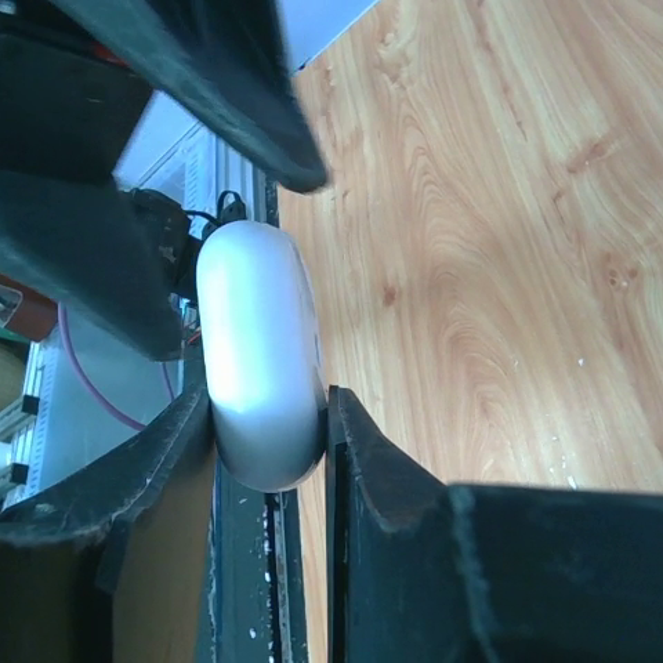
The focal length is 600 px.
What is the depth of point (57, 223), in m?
0.178
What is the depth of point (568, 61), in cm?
42.0
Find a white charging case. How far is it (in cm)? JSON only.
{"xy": [257, 316], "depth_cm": 12.8}
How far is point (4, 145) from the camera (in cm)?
17.6
